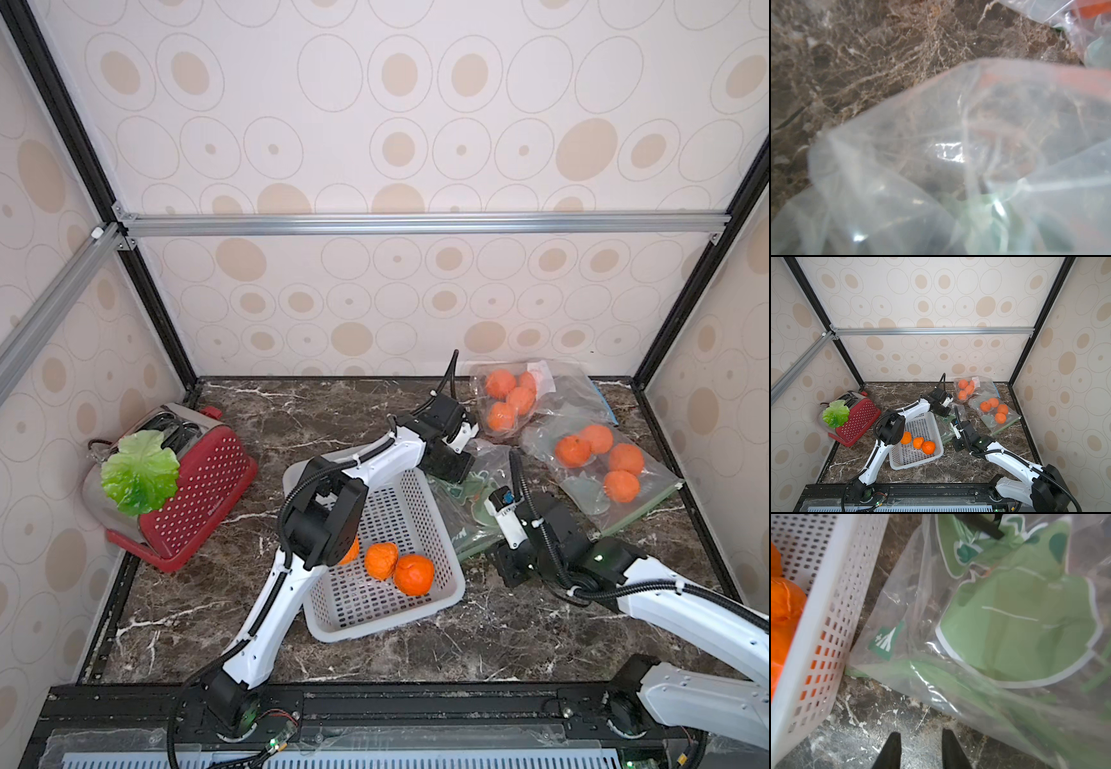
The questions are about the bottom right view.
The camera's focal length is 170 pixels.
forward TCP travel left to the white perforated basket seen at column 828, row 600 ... 1.7 inches
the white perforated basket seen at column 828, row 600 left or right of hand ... left
